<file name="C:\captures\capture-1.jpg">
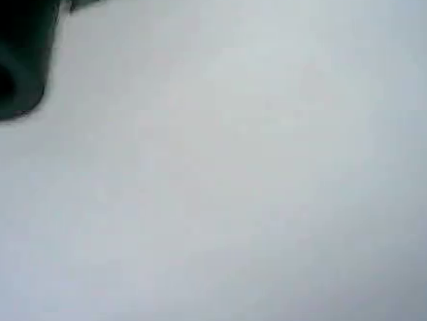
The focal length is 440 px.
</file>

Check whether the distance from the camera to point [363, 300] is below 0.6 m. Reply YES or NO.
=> YES.
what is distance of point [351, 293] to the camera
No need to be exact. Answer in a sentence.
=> I'd estimate 0.24 m.
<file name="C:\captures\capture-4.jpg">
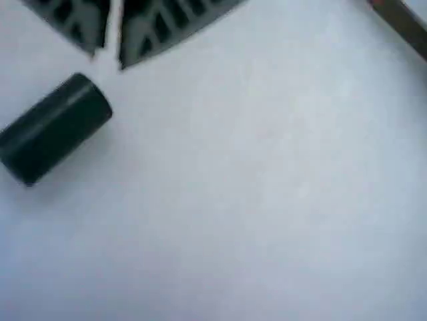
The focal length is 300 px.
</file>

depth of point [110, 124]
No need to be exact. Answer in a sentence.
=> It's 0.26 m away.
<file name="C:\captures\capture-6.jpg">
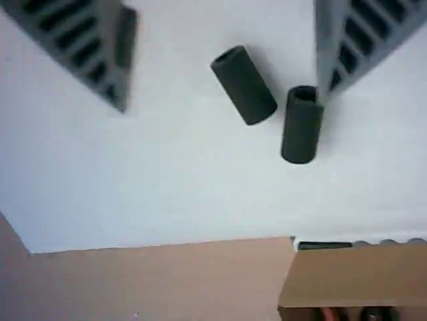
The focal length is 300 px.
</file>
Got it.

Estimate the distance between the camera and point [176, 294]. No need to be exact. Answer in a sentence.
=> The camera is 0.24 m from point [176, 294].
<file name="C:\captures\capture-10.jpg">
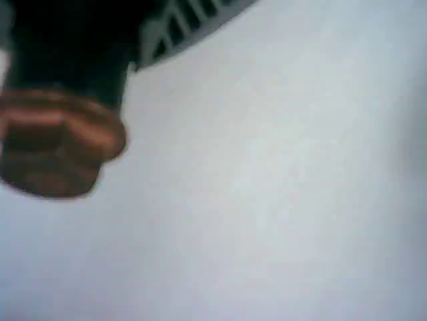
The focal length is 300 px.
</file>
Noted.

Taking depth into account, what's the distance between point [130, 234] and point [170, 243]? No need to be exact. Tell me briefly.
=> Estimated: 0.04 m.
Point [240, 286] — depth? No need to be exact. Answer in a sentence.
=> It's 0.25 m away.
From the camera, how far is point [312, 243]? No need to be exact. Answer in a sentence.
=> That's 0.25 m.
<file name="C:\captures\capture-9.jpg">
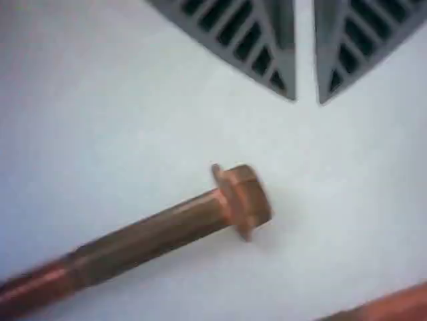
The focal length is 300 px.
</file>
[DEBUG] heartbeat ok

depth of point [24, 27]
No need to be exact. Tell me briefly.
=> Depth: 0.15 m.
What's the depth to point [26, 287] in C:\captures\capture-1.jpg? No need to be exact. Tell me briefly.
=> About 0.22 m.
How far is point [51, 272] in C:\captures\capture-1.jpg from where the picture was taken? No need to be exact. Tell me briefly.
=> 0.22 m, roughly.
